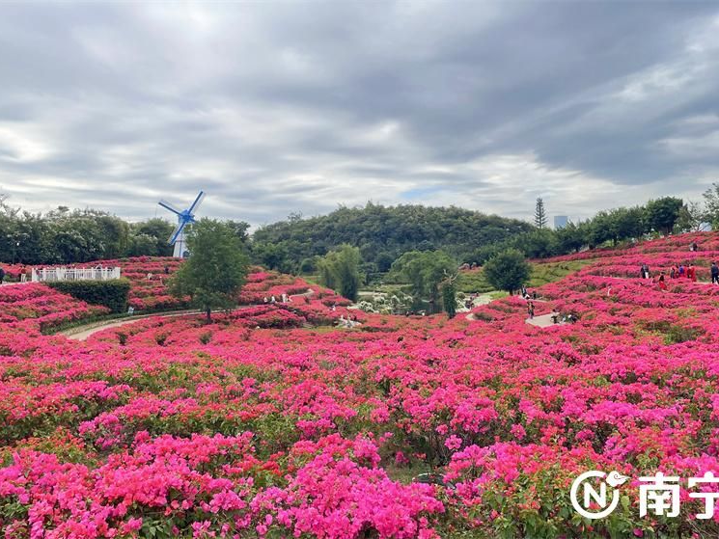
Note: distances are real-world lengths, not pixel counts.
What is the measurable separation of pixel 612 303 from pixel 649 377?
1086cm

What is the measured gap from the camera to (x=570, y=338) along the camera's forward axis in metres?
10.2

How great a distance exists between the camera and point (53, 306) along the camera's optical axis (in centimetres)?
1996

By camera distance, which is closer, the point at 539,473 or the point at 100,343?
the point at 539,473

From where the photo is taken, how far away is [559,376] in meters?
6.35

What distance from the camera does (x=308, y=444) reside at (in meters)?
4.47

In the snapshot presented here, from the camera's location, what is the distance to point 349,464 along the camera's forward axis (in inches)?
155

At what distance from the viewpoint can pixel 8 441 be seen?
541 cm

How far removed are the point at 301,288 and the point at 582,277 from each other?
19.6 meters

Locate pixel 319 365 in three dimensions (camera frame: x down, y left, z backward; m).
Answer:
(1.78, 0.72, -8.31)

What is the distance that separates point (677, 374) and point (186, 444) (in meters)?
6.39

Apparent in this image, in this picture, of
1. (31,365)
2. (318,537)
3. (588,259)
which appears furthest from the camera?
(588,259)

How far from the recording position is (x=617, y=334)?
10416 millimetres

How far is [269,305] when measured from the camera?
26591 mm

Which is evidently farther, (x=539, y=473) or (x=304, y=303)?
(x=304, y=303)

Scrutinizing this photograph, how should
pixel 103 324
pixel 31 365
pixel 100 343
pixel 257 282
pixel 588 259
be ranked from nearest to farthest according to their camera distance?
pixel 31 365 < pixel 100 343 < pixel 103 324 < pixel 257 282 < pixel 588 259

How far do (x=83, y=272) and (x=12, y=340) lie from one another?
1501 cm

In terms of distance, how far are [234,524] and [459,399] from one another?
2.91m

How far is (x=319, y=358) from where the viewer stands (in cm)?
881

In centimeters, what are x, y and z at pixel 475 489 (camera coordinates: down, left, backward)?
(173, -91, -353)

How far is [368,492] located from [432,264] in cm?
3326

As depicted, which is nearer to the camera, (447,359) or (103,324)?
(447,359)

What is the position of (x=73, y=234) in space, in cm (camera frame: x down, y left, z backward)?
(-284, 2346, -3746)
